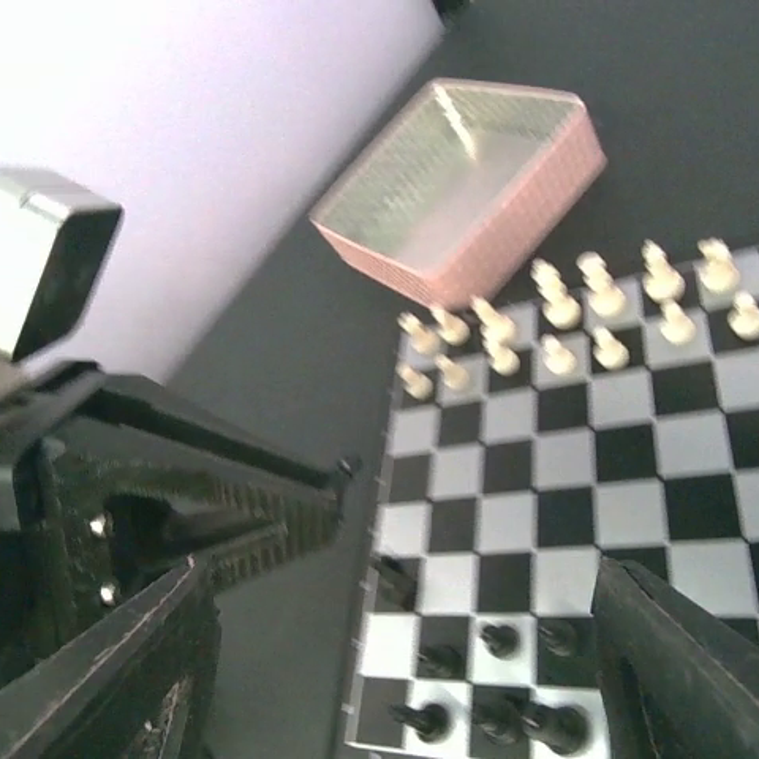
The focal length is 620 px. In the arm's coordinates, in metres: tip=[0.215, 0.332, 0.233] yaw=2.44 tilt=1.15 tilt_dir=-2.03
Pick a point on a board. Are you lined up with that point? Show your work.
Board: pixel (729, 462)
Spot straight below the gripper: (656, 741)
Error right in the picture ≈ 0.058 m
Error up in the picture ≈ 0.111 m
Picture right, in the arm's axes = (cos(yaw), sin(yaw)) = (cos(2.44), sin(2.44)) = (-0.764, 0.645)
Picture up, in the arm's axes = (-sin(yaw), cos(yaw)) = (-0.645, -0.764)
Move = error right · picture right + error up · picture up = 0.058 · (-0.764, 0.645) + 0.111 · (-0.645, -0.764) = (-0.116, -0.047) m
Goal = tip + move = (0.215, 0.332) + (-0.116, -0.047) = (0.099, 0.285) m
Length of the move = √((-0.116)² + (-0.047)²) = 0.125 m
Lined up (within 0.02 m)? 0.125 ≥ 0.02, so no
